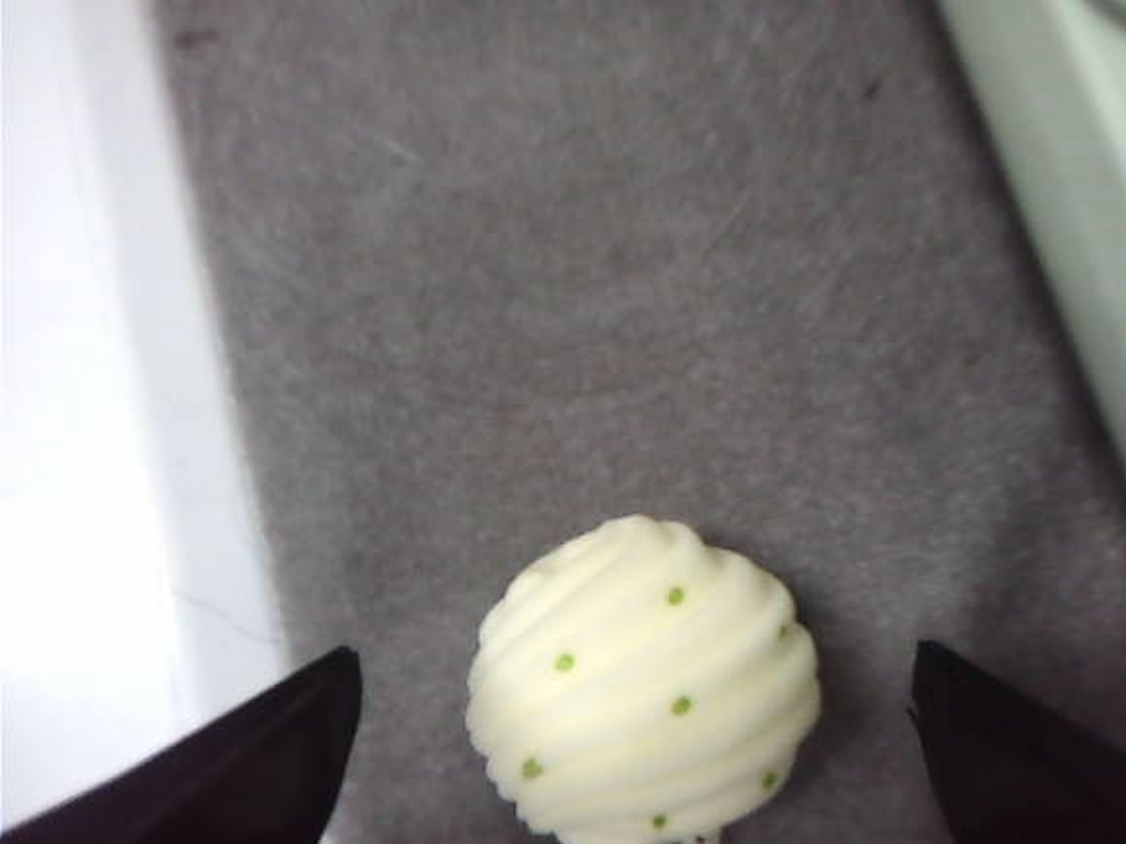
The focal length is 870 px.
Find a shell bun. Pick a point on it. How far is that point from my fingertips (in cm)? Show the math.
Where the fingertips would meet: at (644, 674), depth: about 12.3 cm
Shell bun: at (646, 714), depth: about 13.0 cm
Forward = object depth - fingertip depth = 13.0 - 12.3 = 0.7 cm
Right of the fingertips: about 0.0 cm
Down from the fingertips: about 0.8 cm
Straight-line distance = sqrt(forward^2 + right^2 + down^2) = sqrt(0.7^2 + 0.0^2 + 0.8^2) = 1.1 cm
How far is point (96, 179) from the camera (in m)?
0.176
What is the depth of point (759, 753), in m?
0.134
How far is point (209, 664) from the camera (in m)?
0.160
